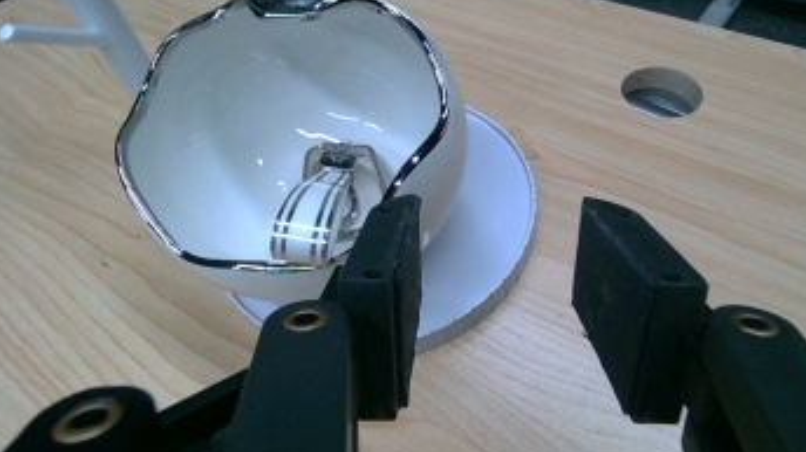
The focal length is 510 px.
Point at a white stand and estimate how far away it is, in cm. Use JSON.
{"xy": [113, 31], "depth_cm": 25.2}
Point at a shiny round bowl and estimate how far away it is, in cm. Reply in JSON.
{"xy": [296, 122], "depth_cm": 26.0}
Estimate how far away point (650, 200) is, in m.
0.272
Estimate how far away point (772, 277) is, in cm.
23.9
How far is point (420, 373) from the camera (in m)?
0.222
